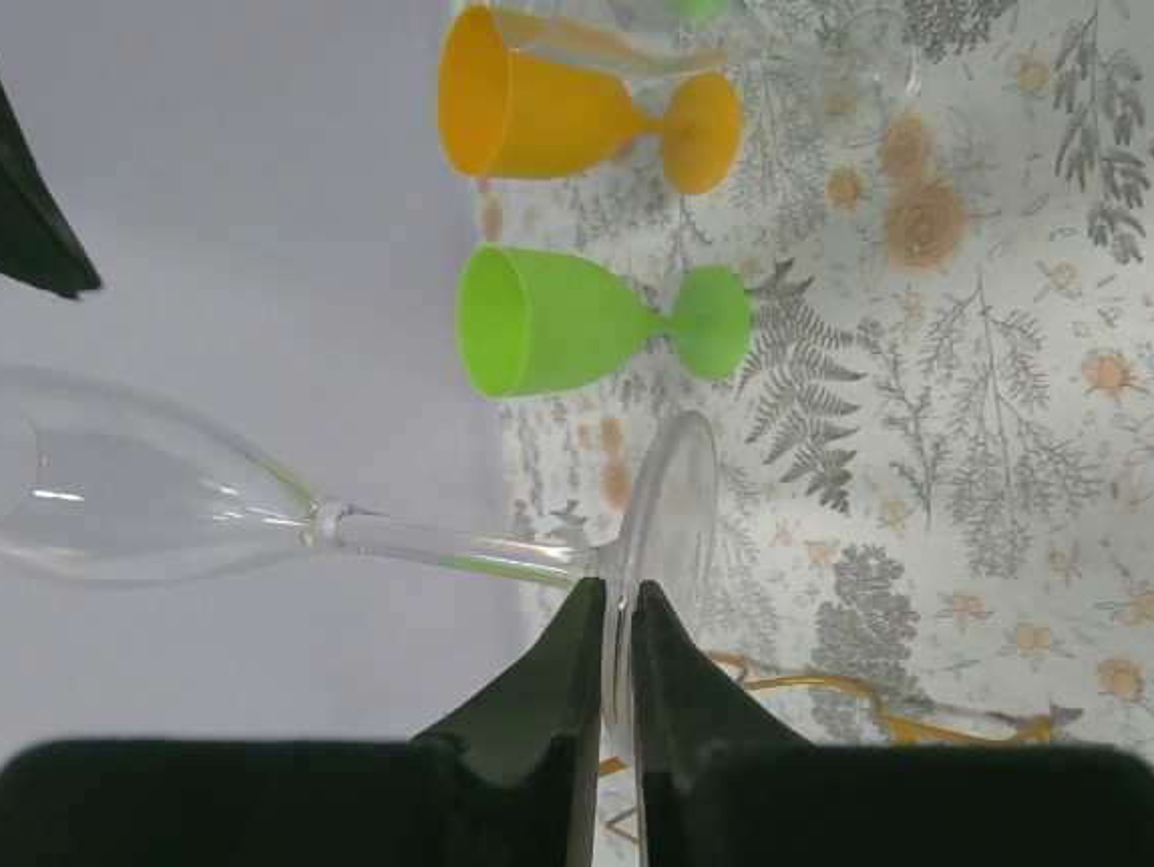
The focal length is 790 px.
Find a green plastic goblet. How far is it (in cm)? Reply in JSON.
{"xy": [547, 322], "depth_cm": 40.2}
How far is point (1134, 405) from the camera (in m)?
0.34
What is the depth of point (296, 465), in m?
0.67
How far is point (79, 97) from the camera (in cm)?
58.0
